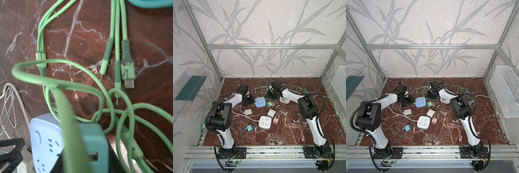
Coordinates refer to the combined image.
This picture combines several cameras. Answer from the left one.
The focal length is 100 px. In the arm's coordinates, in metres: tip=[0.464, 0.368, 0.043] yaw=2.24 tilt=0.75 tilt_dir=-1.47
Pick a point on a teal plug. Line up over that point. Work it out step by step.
Teal plug: at (93, 143)
Going straight down, the gripper lands at: (99, 130)
Error right in the image ≈ 0.023 m (measured in the arm's xy plane; from this camera angle, the point appears left of the landing spot)
Error up in the image ≈ 0.018 m (measured in the arm's xy plane; from this camera angle, the point appears below the landing spot)
Image right, in the arm's axes = (cos(yaw), sin(yaw)) = (cos(2.24), sin(2.24)) = (-0.620, 0.784)
Image up, in the arm's axes = (-sin(yaw), cos(yaw)) = (-0.784, -0.620)
Move = error right × image right + error up × image up = 0.023 × (-0.620, 0.784) + 0.018 × (-0.784, -0.620) = (-0.028, 0.007) m
Goal = tip + move = (0.464, 0.368) + (-0.028, 0.007) = (0.436, 0.375) m
Length of the move = √((-0.028)² + 0.007²) = 0.029 m
Lined up before the move (within 0.02 m)? 0.029 ≥ 0.02, so no
